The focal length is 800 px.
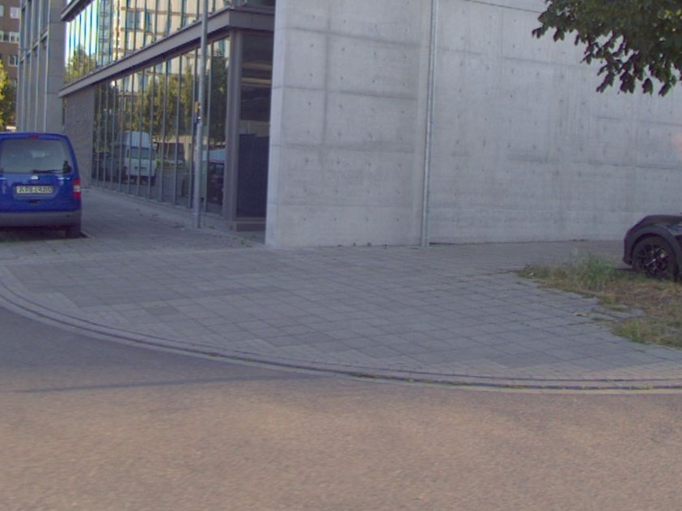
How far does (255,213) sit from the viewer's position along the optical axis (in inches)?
627

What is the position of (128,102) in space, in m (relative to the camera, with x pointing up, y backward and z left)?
(4.37, -22.91, 6.37)

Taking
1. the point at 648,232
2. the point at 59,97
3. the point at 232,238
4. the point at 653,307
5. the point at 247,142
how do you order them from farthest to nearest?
the point at 59,97 > the point at 247,142 > the point at 232,238 > the point at 648,232 > the point at 653,307

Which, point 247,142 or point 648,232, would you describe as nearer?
point 648,232

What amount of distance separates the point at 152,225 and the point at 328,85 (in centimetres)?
406

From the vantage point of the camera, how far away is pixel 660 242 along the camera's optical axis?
457 inches

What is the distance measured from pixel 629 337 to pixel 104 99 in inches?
877

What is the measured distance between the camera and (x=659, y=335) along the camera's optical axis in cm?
762

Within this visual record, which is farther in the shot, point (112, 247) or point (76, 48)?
point (76, 48)

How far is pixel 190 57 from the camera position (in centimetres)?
1737

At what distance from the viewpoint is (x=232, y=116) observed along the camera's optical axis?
15512 mm

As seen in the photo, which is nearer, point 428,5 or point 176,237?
point 176,237

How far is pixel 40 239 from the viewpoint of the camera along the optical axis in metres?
12.0

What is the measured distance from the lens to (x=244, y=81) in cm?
1829

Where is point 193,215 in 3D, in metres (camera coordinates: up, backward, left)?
(0.76, -15.53, 2.95)

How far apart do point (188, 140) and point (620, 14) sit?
10872 mm

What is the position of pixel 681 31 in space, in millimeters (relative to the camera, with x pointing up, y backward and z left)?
(2443, -9259, -3786)

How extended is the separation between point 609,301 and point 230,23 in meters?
9.42

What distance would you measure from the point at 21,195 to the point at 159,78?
7653 mm

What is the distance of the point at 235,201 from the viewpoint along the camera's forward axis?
61.0 feet

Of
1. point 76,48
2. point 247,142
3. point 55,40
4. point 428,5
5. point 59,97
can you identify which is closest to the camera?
point 428,5

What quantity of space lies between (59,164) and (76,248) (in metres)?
2.54

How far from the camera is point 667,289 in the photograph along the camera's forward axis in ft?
31.0
